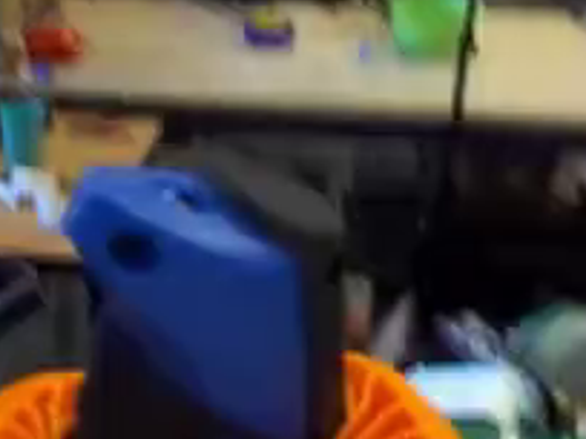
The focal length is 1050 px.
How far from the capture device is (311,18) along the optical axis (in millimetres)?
2915

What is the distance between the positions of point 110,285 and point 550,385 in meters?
1.072

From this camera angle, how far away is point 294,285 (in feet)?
0.513

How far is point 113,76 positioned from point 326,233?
2.226m

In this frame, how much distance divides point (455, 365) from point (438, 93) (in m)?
1.269

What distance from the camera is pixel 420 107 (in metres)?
2.255

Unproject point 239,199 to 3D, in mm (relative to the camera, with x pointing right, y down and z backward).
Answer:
(-9, -3, -166)

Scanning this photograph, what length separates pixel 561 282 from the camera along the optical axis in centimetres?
250.0

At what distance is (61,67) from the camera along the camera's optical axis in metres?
2.379

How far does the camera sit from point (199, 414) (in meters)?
0.161

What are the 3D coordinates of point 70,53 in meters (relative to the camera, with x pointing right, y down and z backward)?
(-0.512, -0.381, -2.401)

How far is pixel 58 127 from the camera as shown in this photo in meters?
2.010

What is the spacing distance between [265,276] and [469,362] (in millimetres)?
1025

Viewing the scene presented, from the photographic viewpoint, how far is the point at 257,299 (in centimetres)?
15.8

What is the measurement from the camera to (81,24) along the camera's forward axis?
275.0 centimetres

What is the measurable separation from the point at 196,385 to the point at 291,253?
25mm

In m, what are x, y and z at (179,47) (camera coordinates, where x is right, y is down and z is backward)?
(-0.281, -0.419, -2.591)
